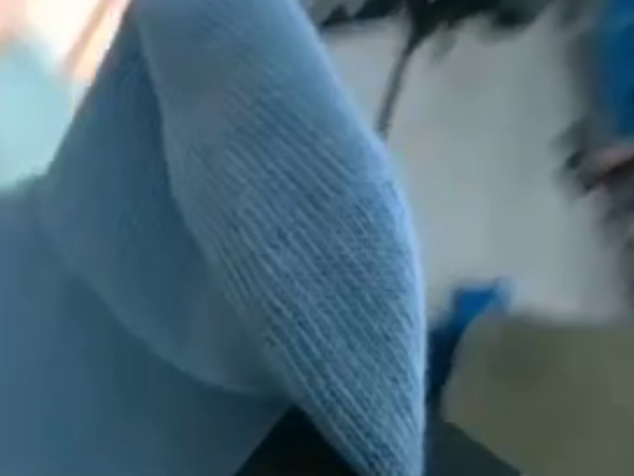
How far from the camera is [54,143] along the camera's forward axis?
0.48 m

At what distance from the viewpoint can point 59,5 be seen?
1.638 feet

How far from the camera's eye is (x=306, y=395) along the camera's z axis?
87 millimetres

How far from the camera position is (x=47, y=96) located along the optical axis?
0.48m

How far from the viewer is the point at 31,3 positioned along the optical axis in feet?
1.57
